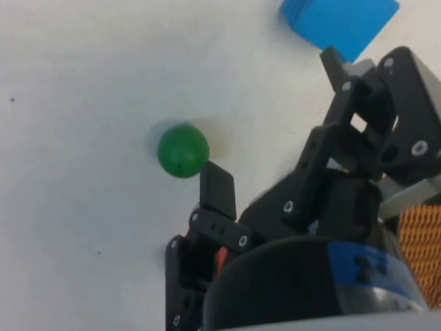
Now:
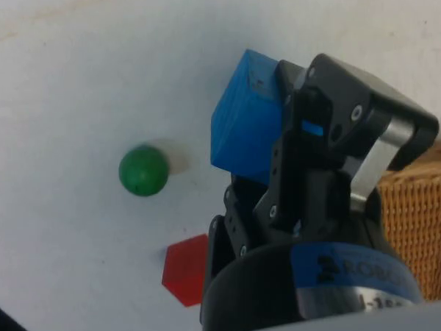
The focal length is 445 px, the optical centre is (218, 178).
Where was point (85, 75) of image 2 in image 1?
[145, 41]
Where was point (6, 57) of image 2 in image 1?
[65, 7]
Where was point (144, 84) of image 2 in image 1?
[203, 60]
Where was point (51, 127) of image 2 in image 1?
[89, 93]
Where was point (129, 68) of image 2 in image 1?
[193, 40]
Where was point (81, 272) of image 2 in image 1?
[70, 262]
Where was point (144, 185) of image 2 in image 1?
[186, 165]
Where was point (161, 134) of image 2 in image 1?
[204, 117]
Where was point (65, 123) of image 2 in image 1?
[107, 90]
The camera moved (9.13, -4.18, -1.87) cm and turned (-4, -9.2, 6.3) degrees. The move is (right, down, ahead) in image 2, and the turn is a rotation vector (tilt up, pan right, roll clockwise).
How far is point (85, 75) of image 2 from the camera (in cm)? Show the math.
Match in image 1: (145, 41)
Lens distortion: small
Without the rotation = (145, 41) rotated by (4, 9.2, -6.3) degrees = (200, 14)
Shift in x = 200 − 85 = 115 px
Pixels from centre = 200 − 218 = -18 px
Depth = (focal length × move right − pixels from centre × move ahead) / shift = (445 × 9.13 − (-18) × (-1.87)) / 115 = (4062.85 − 33.66) / 115 = 4029.19 / 115 = 35.0 cm
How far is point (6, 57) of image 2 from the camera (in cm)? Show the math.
Match in image 1: (65, 7)
Lens distortion: small
Without the rotation = (65, 7) rotated by (4, 9.2, -6.3) degrees = (119, -7)
Shift in x = 119 − 6 = 113 px
Pixels from centre = 119 − 218 = -99 px
Depth = (focal length × move right − pixels from centre × move ahead) / shift = (445 × 9.13 − (-99) × (-1.87)) / 113 = (4062.85 − 185.13) / 113 = 3877.72 / 113 = 34.3 cm
